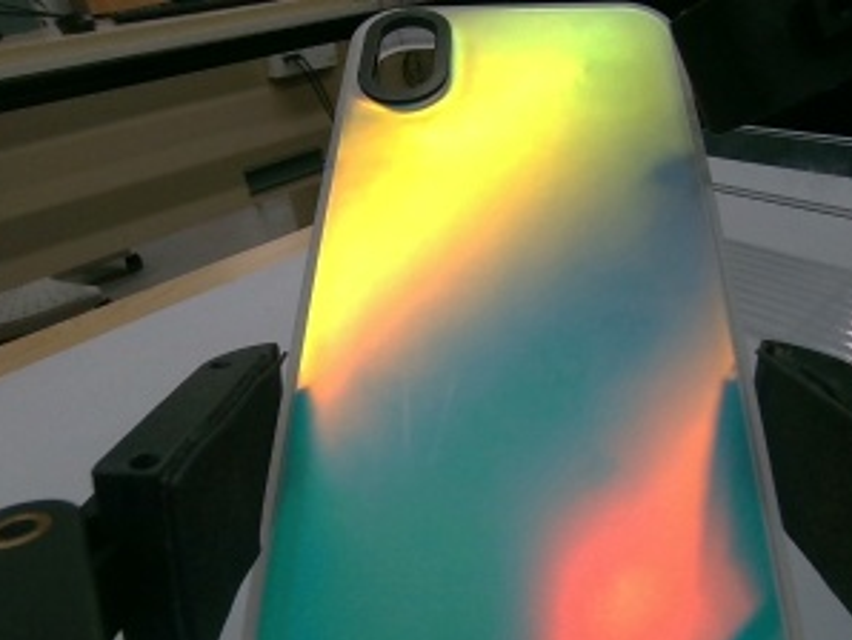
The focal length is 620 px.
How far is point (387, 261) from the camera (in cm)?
9.7
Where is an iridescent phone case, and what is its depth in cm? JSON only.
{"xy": [518, 538], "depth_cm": 7.8}
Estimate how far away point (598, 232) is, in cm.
9.8
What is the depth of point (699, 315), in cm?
9.1
